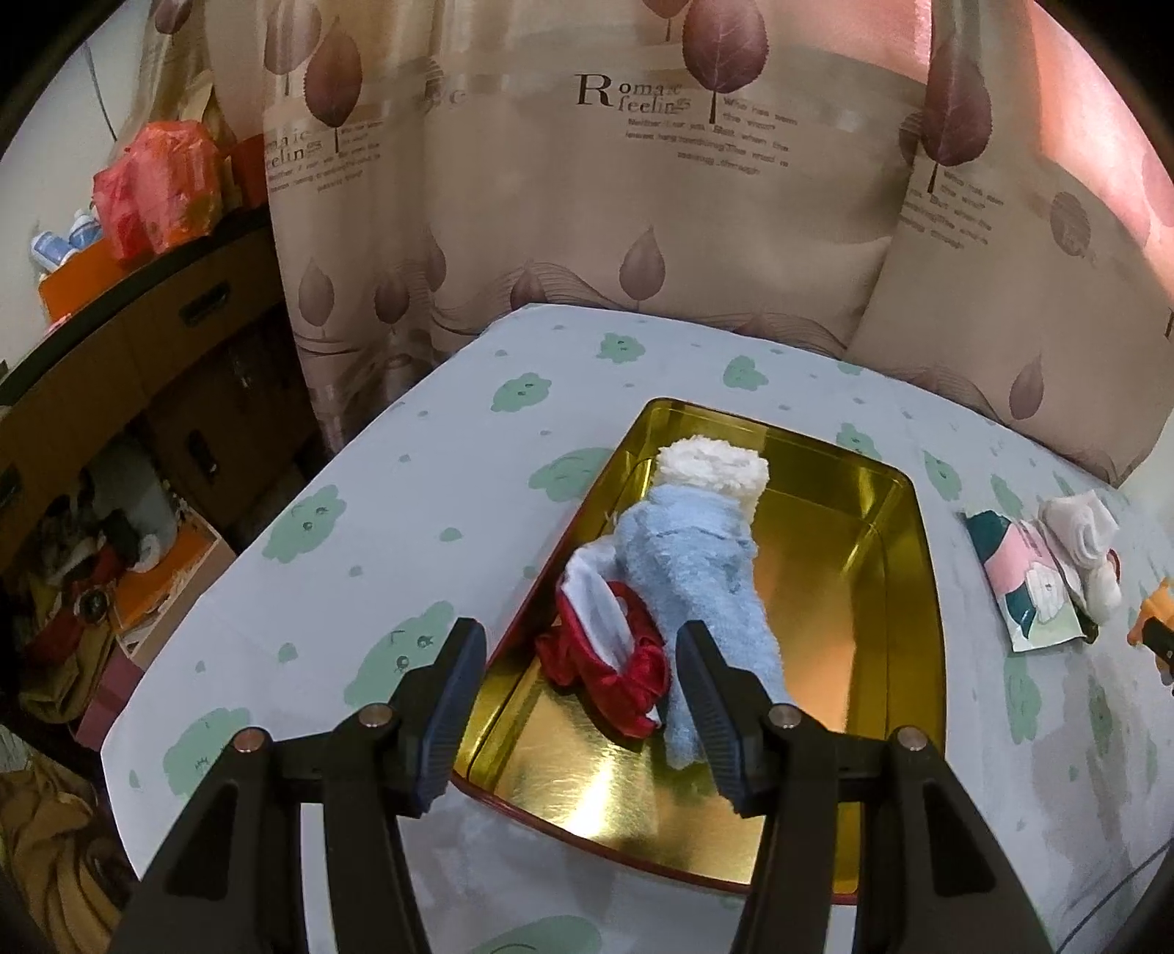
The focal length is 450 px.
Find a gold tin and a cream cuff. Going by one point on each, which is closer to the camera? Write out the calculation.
Gold tin: at (910, 588), depth ~ 18.4 cm
Cream cuff: at (712, 467), depth ~ 21.5 cm
Comparison: 18.4 < 21.5
Closer: gold tin
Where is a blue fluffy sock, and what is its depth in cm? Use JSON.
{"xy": [698, 573], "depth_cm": 14.6}
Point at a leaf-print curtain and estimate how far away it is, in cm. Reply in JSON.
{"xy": [661, 221], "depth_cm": 39.8}
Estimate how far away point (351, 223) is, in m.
0.431
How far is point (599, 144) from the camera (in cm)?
36.0
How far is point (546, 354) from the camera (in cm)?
41.2
